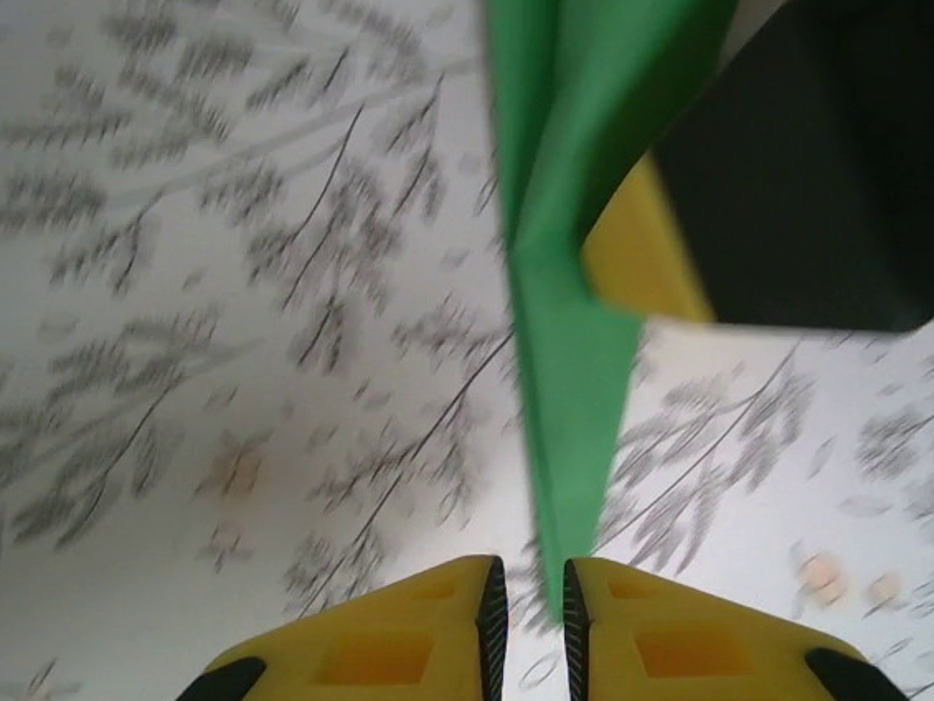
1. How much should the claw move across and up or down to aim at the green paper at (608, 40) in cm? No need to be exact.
right by 2 cm and up by 7 cm
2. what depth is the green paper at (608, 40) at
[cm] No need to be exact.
15 cm
